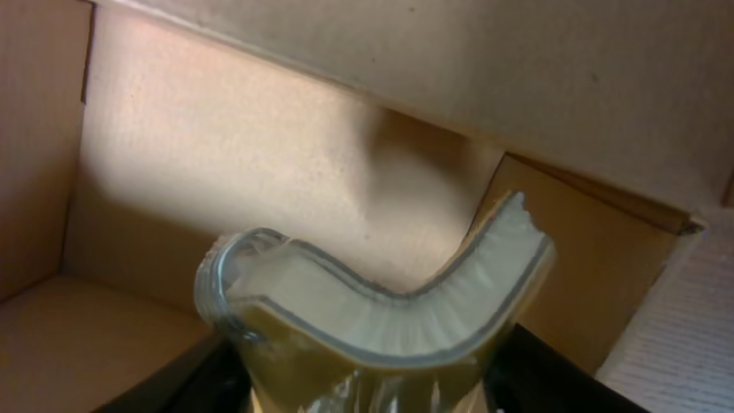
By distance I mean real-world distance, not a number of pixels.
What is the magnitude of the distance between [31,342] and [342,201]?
0.461 feet

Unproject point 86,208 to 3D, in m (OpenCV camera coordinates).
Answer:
(-0.132, 0.002, 0.176)

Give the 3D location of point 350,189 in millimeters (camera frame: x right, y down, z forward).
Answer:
(-6, -7, 169)

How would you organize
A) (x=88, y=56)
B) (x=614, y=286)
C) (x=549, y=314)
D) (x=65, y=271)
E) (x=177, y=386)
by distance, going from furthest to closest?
(x=65, y=271) > (x=88, y=56) > (x=549, y=314) > (x=614, y=286) > (x=177, y=386)

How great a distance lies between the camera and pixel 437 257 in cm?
17.6

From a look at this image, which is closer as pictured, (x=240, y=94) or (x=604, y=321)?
(x=604, y=321)

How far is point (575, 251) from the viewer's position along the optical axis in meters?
0.103

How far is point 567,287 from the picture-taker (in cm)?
10.3

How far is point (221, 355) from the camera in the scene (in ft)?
0.242

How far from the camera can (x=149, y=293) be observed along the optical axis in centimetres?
18.8

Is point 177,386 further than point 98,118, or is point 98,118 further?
point 98,118

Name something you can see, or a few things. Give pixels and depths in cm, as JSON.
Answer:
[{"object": "box floor", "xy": [103, 333], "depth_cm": 16.8}]

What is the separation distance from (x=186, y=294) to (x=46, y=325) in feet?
0.182

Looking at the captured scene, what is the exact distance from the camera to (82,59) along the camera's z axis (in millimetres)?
151

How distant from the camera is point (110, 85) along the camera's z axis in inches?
6.32

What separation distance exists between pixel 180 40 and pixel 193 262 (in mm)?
101

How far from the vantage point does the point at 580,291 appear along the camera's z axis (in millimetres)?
96

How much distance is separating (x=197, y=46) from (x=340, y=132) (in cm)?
6.9
